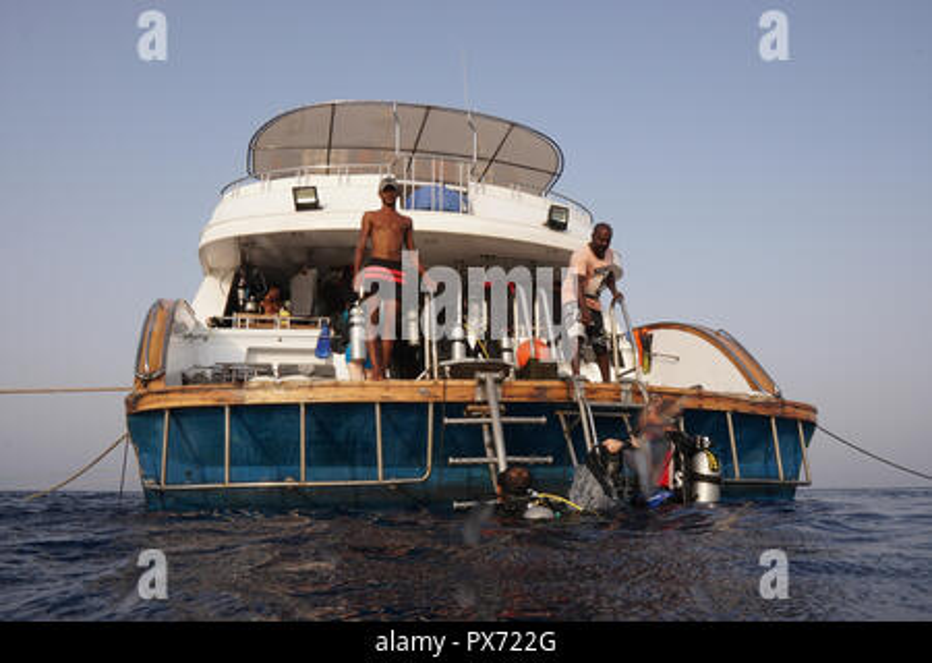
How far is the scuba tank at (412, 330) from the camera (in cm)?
661.7
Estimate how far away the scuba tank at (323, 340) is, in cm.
737.1
